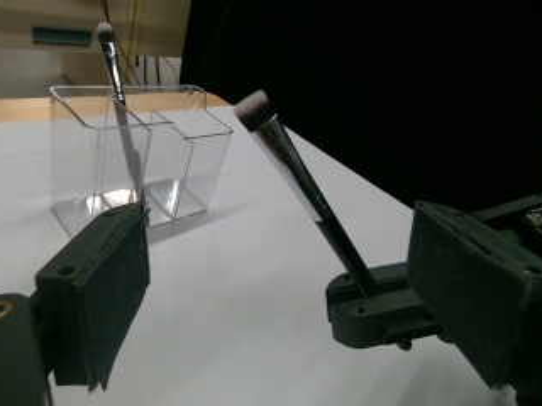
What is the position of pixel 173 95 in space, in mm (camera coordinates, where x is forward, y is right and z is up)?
(312, -85, 93)

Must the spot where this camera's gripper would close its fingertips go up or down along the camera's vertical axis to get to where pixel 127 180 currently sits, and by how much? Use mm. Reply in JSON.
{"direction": "up", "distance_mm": 23}

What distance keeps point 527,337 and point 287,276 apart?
254mm

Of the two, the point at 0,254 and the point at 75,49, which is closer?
the point at 0,254

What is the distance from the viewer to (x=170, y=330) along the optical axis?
0.768ft

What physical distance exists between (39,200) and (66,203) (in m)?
0.050

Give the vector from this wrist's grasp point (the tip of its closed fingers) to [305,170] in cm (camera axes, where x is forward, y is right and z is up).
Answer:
(0.5, 1.1, 1.8)

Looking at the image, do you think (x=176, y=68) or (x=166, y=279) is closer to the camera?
(x=166, y=279)

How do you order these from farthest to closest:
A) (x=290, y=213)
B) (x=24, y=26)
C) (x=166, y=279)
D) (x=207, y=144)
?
(x=24, y=26), (x=290, y=213), (x=207, y=144), (x=166, y=279)

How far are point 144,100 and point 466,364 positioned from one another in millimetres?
332

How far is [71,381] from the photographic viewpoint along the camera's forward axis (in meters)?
0.065

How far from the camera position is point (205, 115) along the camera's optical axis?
322 mm

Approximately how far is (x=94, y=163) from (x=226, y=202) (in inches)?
6.53

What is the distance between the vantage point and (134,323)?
0.229 meters

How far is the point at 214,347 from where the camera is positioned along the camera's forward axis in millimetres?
236

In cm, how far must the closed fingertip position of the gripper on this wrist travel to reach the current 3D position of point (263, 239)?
23.3

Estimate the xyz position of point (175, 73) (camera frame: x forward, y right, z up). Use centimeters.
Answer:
(184.4, -49.2, 66.4)

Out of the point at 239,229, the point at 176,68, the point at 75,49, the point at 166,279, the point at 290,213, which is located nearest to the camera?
the point at 166,279

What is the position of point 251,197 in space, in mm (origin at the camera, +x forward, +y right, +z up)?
(397, -22, 6)

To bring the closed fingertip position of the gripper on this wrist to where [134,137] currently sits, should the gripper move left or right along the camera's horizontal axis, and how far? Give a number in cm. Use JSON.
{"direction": "left", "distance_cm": 8.9}

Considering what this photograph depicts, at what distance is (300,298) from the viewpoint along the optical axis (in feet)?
0.982

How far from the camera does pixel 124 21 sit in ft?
4.662

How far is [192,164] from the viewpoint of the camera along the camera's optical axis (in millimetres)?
291

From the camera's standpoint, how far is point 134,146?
23.8 cm

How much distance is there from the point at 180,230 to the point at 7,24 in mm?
1323

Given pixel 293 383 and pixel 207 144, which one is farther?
pixel 207 144

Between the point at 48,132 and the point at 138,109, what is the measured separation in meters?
0.143
